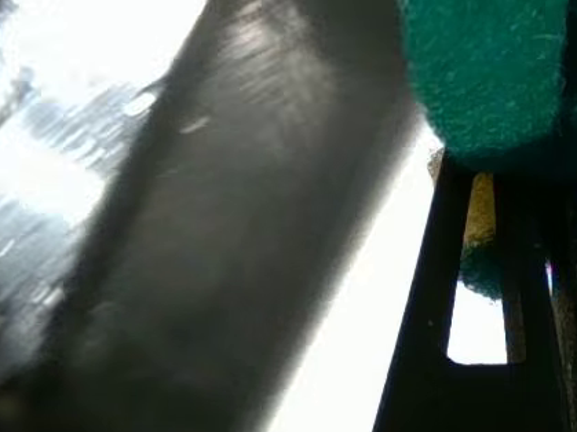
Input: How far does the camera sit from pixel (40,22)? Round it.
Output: 42 cm
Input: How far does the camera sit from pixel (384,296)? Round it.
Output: 23 cm
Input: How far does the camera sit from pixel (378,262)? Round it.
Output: 23 cm
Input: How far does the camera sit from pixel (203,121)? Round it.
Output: 45 cm
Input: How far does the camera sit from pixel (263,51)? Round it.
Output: 44 cm
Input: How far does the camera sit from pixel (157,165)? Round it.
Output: 45 cm
